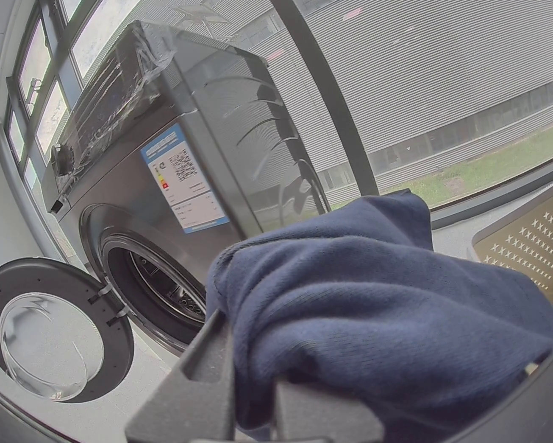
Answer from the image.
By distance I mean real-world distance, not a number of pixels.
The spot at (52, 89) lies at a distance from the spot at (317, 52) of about 227.8cm.
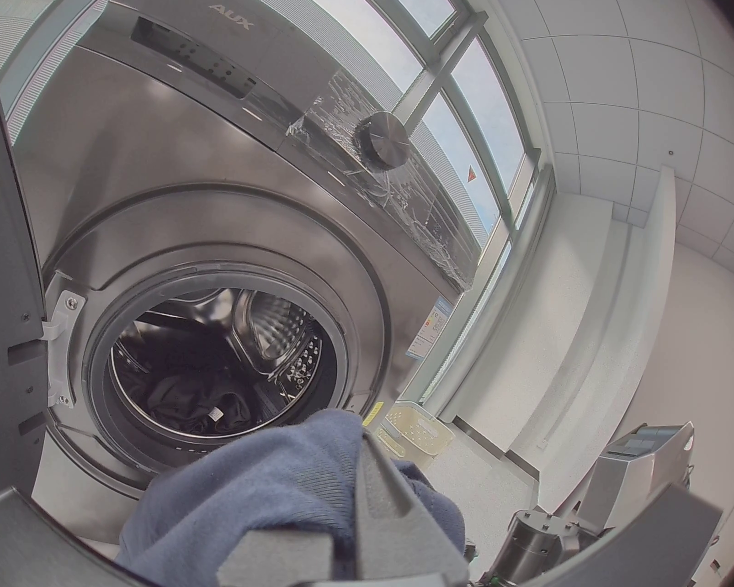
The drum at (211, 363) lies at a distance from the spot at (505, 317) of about 230.4cm.
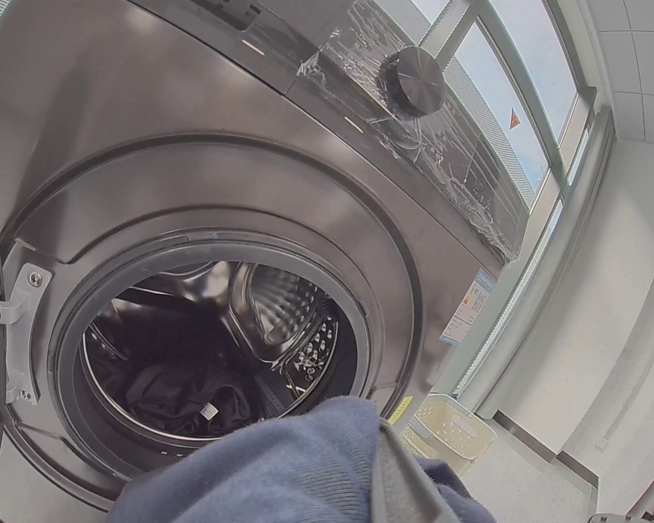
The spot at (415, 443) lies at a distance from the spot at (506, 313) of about 159.6cm.
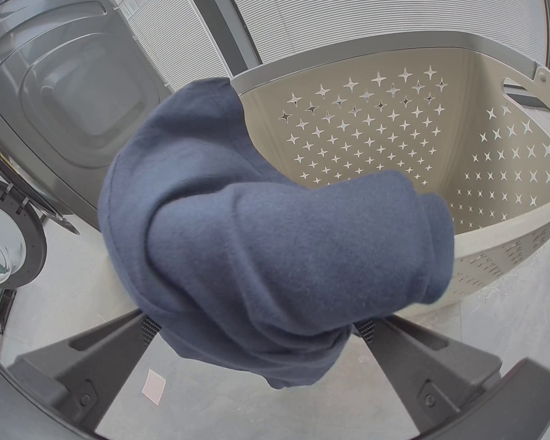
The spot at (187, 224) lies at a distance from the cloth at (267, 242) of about 2.7cm.
